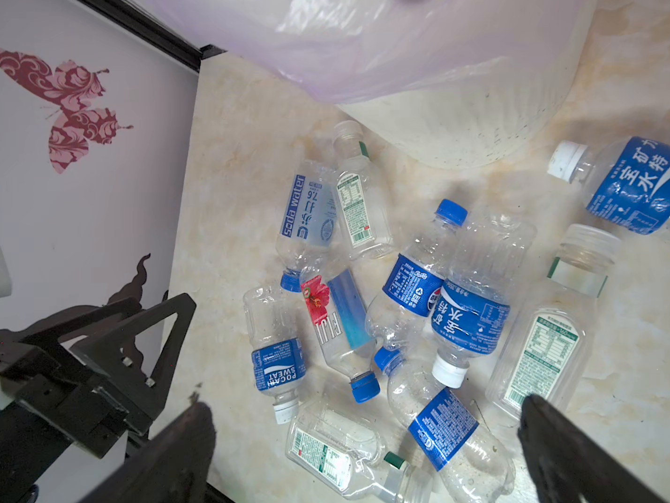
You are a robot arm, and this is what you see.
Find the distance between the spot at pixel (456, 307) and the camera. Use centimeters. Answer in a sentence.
The depth is 28.0 centimeters.
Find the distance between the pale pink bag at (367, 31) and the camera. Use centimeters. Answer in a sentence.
The depth is 11.2 centimeters.
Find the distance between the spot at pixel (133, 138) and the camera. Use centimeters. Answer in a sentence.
The depth is 64.0 centimeters.
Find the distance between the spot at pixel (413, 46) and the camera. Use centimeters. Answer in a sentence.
The depth is 11.8 centimeters.
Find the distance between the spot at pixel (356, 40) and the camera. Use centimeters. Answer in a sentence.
The depth is 11.5 centimeters.
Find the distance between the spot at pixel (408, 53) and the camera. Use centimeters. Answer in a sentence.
The depth is 12.1 centimeters.
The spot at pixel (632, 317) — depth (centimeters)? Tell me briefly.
Maybe 25.2 centimeters.
